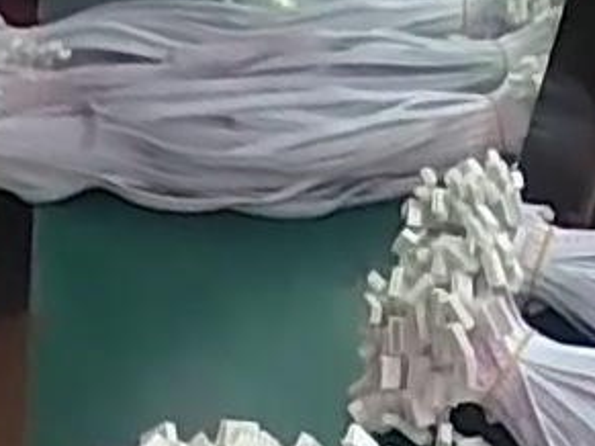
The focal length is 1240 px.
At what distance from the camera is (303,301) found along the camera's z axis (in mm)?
637

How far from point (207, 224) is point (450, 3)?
0.993ft

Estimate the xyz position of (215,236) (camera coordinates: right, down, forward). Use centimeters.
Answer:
(-4.5, 0.7, 69.9)

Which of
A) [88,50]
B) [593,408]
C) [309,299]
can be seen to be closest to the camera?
[593,408]

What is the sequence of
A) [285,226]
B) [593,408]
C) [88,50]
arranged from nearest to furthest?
[593,408] < [285,226] < [88,50]

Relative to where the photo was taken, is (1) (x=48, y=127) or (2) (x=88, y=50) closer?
(1) (x=48, y=127)

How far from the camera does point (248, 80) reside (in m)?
0.747

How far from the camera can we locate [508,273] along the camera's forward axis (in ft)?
1.583

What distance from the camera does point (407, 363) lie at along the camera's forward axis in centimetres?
50.0

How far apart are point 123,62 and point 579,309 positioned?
41.3 cm

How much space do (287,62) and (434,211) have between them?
214 mm

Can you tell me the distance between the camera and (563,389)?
48.2 centimetres

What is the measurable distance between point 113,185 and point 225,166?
0.221 feet

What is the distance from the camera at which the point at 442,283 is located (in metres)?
0.479

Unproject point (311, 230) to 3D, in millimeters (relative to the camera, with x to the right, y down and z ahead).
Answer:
(8, 4, 703)

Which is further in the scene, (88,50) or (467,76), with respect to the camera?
(88,50)

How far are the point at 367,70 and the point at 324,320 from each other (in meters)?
0.197

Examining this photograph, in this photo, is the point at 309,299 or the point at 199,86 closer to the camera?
the point at 309,299

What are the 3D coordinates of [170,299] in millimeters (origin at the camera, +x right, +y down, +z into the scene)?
(-66, 40, 663)

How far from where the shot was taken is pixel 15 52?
0.843 metres

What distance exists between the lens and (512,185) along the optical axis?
57.7cm

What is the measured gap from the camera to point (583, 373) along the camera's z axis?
1.585 feet

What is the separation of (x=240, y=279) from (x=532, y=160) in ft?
0.608
